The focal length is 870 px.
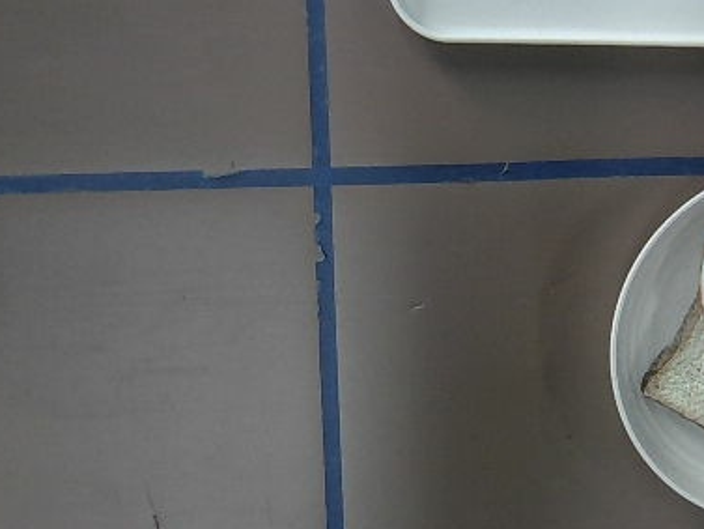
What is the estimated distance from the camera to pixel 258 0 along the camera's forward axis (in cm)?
47.7

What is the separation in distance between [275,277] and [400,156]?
0.097 m

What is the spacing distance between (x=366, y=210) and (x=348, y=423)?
0.400 ft

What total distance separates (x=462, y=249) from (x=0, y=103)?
0.261 m

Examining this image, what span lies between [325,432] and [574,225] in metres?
0.184

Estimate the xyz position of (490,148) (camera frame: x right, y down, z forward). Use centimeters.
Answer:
(7.6, -6.4, 47.6)

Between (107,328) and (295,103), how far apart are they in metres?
0.163

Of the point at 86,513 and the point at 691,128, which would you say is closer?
the point at 691,128

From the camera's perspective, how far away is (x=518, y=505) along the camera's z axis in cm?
49.3

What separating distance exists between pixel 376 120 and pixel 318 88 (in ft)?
0.116

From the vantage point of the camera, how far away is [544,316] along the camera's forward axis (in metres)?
0.482

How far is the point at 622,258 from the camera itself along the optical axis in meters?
0.477

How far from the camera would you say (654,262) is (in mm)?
457

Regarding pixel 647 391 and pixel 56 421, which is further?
pixel 56 421

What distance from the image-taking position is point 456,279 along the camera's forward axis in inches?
19.04

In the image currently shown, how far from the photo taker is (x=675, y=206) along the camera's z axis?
0.473 metres

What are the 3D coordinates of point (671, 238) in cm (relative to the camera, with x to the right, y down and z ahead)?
(17.1, -1.4, 45.3)

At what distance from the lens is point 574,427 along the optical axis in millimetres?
487

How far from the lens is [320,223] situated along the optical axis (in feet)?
1.593

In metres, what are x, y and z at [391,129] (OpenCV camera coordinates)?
(0.022, -0.073, 0.479)

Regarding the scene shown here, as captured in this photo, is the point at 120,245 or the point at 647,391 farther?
the point at 120,245
